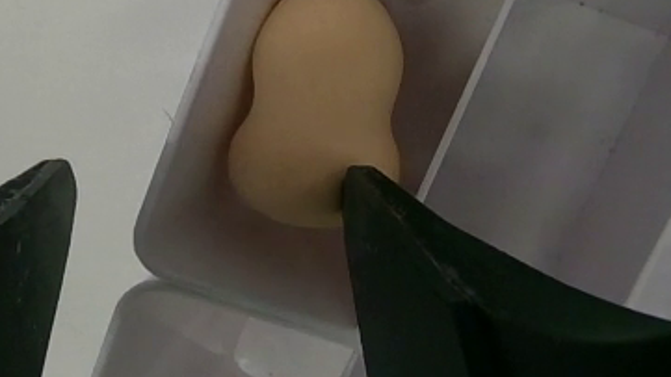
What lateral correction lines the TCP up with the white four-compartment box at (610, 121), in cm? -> Taken left-right from the claw, the white four-compartment box at (610, 121) is located 12.9 centimeters to the right.
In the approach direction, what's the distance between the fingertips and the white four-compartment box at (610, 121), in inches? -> The forward offset of the white four-compartment box at (610, 121) from the gripper's fingertips along the gripper's axis is 2.5 inches.
